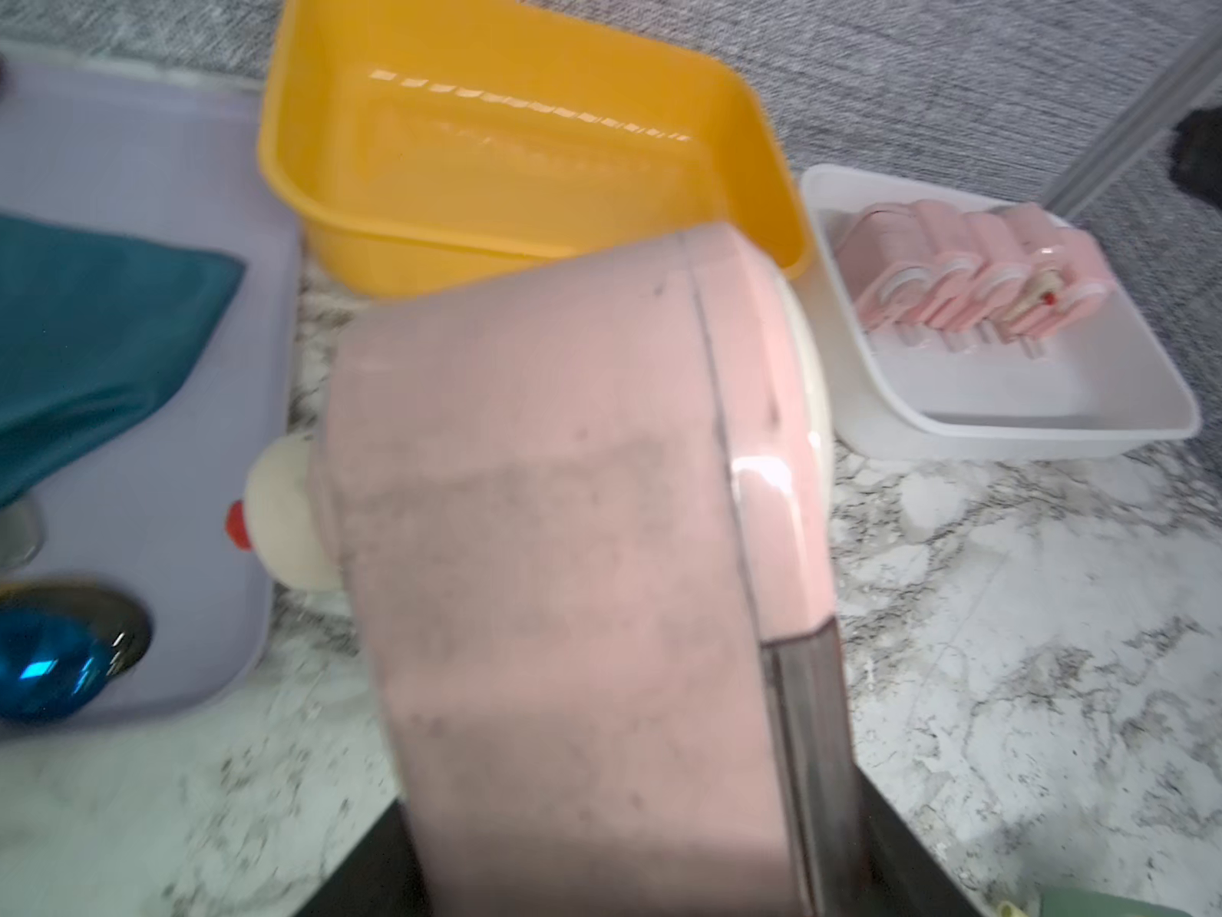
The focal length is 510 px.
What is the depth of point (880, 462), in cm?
39.4
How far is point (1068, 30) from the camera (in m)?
0.545
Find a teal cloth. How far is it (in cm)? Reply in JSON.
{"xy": [42, 331], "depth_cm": 25.6}
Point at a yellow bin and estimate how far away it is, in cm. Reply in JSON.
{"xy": [483, 139], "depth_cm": 40.5}
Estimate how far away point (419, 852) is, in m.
0.063
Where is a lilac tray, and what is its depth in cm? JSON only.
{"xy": [99, 151], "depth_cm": 31.1}
